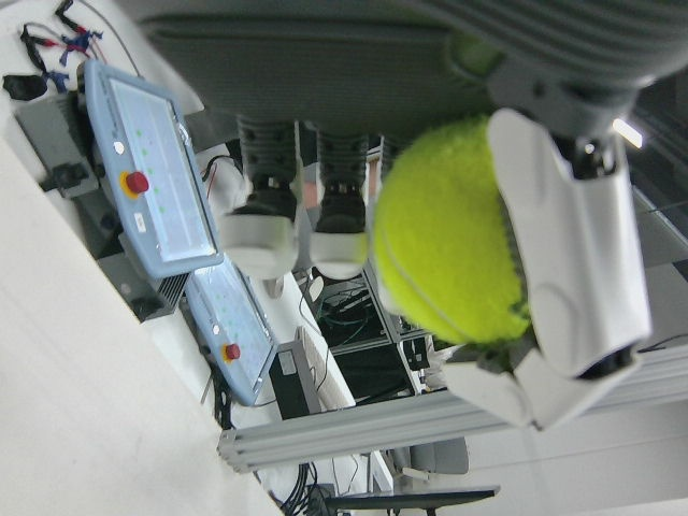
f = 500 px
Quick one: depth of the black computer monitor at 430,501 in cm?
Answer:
Roughly 100.7 cm
